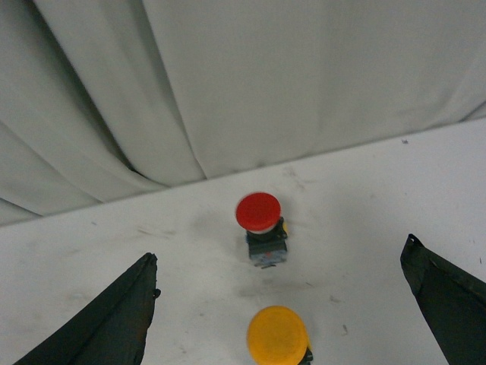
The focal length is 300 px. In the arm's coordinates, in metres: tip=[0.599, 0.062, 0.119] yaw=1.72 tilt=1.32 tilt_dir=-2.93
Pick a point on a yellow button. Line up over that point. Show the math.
Yellow button: pixel (278, 333)
Where the gripper would land: (294, 355)
Gap right in the image ≈ -0.008 m
Gap up in the image ≈ 0.012 m
Image right, in the arm's axes = (cos(yaw), sin(yaw)) = (cos(1.72), sin(1.72)) = (-0.149, 0.989)
Image up, in the arm's axes = (-sin(yaw), cos(yaw)) = (-0.989, -0.149)
Move = gap right * image right + gap up * image up = -0.008 * (-0.149, 0.989) + 0.012 * (-0.989, -0.149) = (-0.011, -0.010) m
New position = tip + move = (0.599, 0.062) + (-0.011, -0.010) = (0.588, 0.052) m
Length of the move = sqrt((-0.011)^2 + (-0.010)^2) = 0.015 m
Lined up before moving (within 0.02 m)? 0.015 < 0.02, so yes
